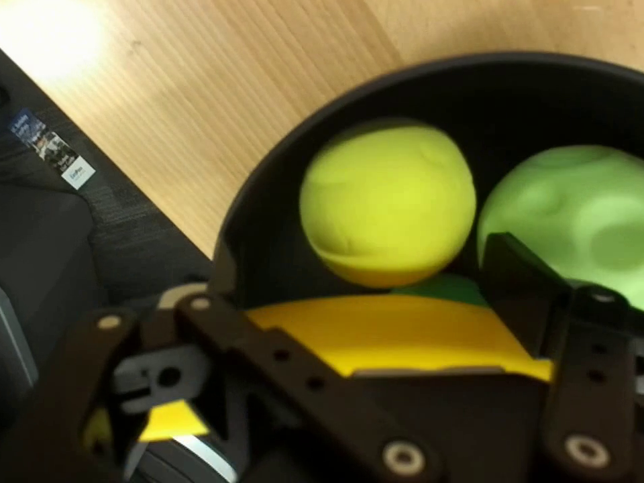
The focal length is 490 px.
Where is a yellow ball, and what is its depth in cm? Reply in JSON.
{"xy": [388, 202], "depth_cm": 15.5}
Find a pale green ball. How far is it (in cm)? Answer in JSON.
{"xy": [600, 181], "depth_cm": 15.0}
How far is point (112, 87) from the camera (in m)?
0.209
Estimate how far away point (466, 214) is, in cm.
16.2
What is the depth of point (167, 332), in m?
0.111
